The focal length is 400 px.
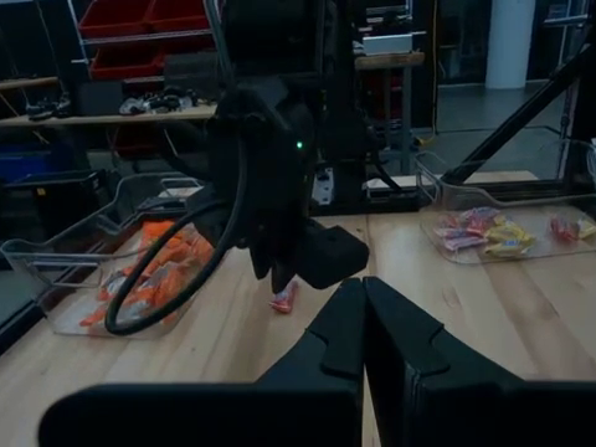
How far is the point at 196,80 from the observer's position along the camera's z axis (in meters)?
3.051

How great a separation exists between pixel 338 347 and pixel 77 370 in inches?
16.10

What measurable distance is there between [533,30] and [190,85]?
4.139 metres

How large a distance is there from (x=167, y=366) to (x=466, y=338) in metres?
0.286

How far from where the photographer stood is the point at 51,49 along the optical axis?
349.6cm

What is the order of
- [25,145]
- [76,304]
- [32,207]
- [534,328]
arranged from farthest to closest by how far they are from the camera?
[25,145] → [32,207] → [76,304] → [534,328]

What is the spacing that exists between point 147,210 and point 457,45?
5008 mm

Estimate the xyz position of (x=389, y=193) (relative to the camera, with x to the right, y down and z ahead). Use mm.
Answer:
(159, -53, 692)

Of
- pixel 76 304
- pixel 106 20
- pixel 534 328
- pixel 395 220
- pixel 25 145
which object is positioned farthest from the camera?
pixel 106 20

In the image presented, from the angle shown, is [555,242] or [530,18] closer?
[555,242]

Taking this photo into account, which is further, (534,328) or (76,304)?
(76,304)

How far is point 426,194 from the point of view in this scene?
0.602 m

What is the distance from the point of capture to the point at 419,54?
2334 mm

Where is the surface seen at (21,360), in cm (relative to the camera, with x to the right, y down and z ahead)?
(-27.7, 13.8, 41.5)

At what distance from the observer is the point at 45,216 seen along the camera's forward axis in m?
2.273

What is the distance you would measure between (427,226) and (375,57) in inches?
78.65

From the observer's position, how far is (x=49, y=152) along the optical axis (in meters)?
2.842

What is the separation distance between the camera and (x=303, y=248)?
1.063 ft

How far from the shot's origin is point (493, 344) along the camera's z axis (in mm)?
363

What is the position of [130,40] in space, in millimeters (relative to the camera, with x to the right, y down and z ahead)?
(-1335, -1469, 3291)

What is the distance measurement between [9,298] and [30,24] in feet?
8.358

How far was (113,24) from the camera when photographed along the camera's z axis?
128.74 inches

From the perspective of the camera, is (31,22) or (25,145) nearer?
(25,145)
